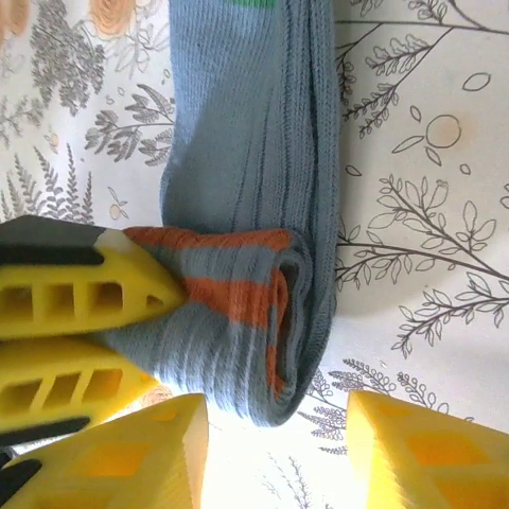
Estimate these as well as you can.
Measure the gap from the fingertips to the sock at <251, 167>.
=> It's 79 millimeters.
